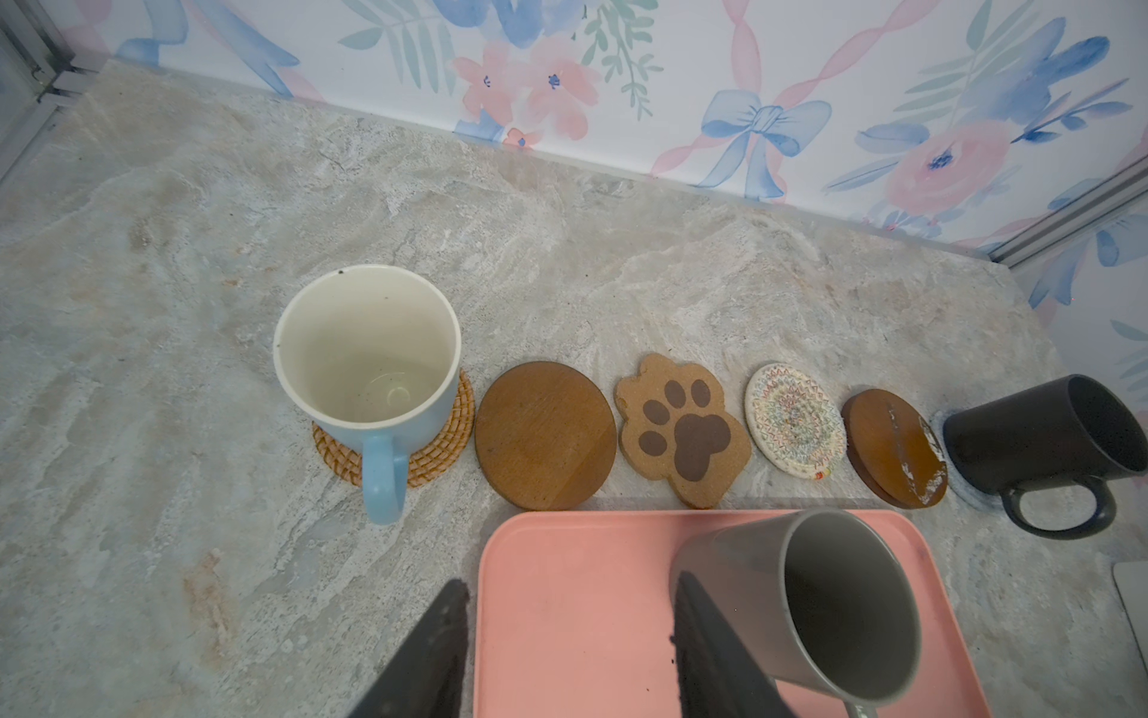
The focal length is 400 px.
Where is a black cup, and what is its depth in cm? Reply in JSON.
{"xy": [1043, 436], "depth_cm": 34.2}
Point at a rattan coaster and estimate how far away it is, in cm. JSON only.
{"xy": [434, 461], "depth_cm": 28.0}
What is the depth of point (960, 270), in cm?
56.6
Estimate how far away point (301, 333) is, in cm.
19.7
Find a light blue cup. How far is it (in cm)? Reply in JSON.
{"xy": [366, 348], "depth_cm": 25.5}
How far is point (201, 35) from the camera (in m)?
0.36
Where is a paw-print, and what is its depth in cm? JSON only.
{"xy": [683, 429], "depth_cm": 34.0}
